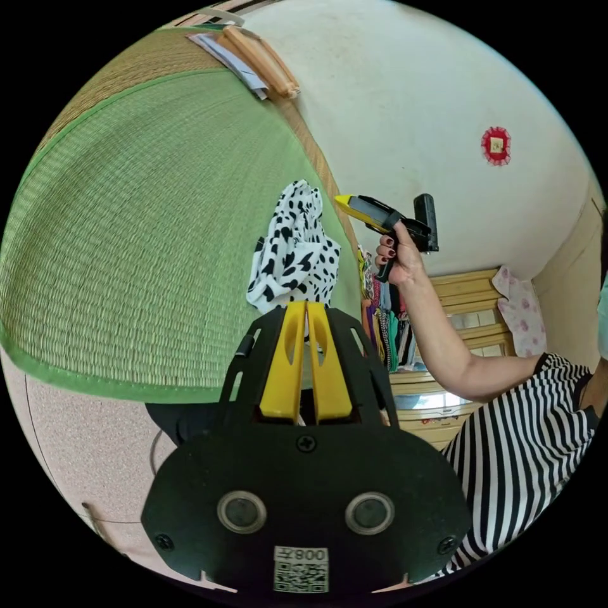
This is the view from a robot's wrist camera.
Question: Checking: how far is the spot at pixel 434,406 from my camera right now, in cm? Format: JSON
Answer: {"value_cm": 146.3}

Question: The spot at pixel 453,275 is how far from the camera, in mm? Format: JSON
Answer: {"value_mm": 1768}

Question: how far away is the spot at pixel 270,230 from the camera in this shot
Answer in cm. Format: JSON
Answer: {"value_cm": 30.1}

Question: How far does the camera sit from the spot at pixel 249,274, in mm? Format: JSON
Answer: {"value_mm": 260}

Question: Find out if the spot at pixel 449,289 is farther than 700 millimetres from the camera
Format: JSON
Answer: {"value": true}

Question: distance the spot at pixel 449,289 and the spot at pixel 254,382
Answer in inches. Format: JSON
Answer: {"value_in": 95.6}

